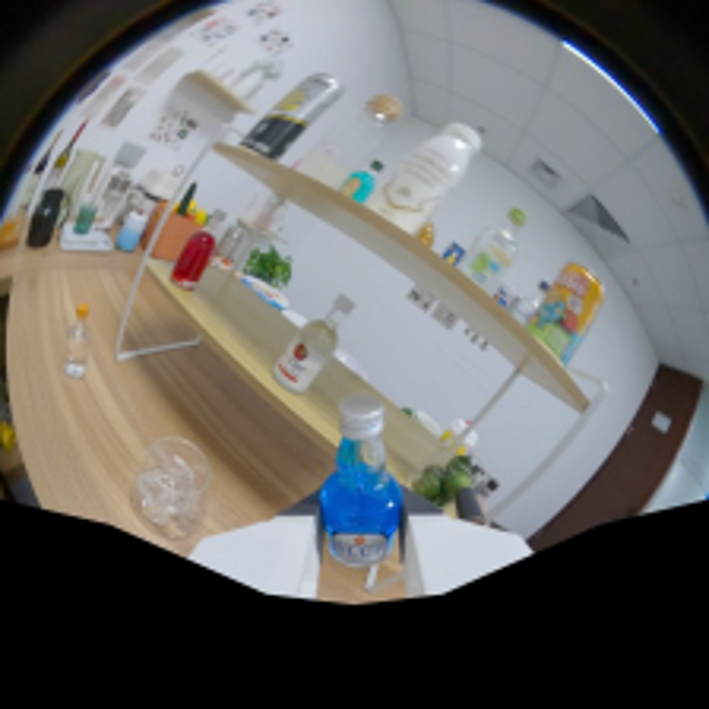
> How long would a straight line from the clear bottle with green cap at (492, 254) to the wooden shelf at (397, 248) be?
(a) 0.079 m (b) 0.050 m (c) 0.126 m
a
